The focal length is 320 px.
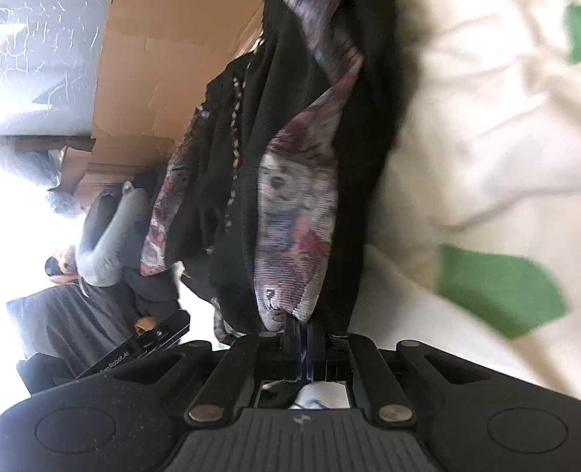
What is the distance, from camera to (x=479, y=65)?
0.452 ft

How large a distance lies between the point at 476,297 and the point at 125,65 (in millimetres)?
582

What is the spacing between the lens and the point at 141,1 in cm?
31.8

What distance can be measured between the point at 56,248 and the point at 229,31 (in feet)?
2.59

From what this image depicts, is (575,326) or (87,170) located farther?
(87,170)

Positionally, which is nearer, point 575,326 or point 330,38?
point 575,326

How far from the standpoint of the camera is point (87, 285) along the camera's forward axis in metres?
0.70

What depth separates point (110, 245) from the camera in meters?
0.65

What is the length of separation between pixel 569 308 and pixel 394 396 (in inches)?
4.40

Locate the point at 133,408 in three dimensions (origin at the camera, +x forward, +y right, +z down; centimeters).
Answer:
(5.4, -3.3, 3.5)

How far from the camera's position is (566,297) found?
0.340 feet

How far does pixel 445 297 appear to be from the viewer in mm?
161

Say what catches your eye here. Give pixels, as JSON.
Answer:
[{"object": "shorts", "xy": [294, 193]}]

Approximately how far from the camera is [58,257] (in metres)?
0.77

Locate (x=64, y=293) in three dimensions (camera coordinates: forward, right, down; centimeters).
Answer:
(71.9, -62.8, 15.5)

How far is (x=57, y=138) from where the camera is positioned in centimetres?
60.8

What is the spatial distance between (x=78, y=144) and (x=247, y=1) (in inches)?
20.86

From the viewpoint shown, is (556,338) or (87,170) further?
(87,170)
